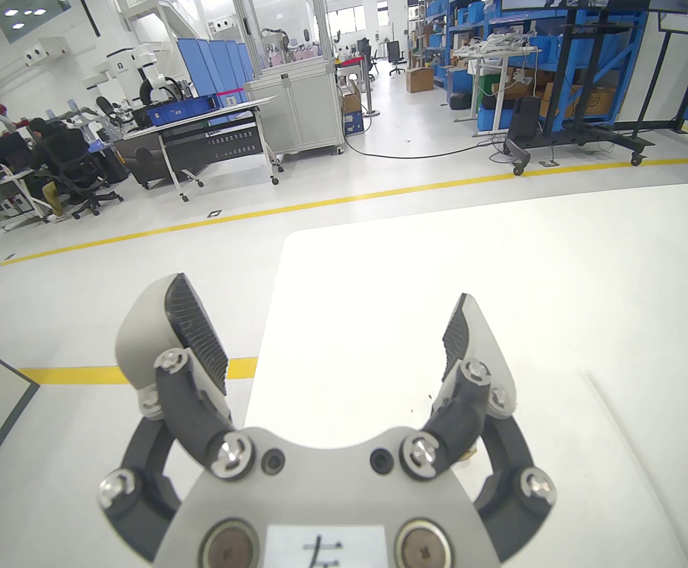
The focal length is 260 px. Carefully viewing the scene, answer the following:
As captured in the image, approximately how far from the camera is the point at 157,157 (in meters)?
2.961

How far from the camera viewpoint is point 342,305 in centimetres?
37.4

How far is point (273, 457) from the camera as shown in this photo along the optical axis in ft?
0.227

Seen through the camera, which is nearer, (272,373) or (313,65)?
(272,373)

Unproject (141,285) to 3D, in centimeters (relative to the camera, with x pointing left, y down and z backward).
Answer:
(137.7, 1.1, -177.9)

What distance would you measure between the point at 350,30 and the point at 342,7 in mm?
466

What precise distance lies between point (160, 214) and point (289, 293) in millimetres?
2932

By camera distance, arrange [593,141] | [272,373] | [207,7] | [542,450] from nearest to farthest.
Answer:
[542,450] < [272,373] < [593,141] < [207,7]

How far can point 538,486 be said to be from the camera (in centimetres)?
6.8

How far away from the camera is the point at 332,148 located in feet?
10.283

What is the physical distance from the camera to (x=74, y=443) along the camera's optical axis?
40.70 inches

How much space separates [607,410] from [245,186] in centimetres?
301.4

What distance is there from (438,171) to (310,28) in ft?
6.443

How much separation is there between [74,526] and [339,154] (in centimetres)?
335.6

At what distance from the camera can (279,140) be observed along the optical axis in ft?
9.590

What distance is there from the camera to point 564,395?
24.5 centimetres

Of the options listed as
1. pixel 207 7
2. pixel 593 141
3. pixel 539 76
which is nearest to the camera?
pixel 593 141

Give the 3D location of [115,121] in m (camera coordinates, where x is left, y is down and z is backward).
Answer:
(2.615, -1.938, -2.859)

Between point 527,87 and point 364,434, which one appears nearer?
point 364,434

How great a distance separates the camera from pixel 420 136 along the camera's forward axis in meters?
2.963

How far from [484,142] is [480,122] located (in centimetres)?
33.3

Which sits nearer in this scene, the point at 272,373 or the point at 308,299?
the point at 272,373

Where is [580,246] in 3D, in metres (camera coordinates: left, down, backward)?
(-0.377, -0.057, -0.374)
